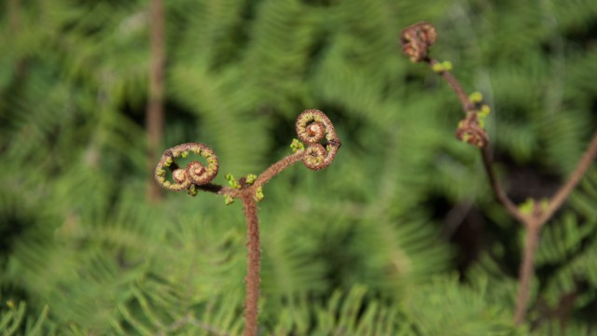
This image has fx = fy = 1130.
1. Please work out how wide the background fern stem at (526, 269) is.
0.004 metres
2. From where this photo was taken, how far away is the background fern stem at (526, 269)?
0.335 metres
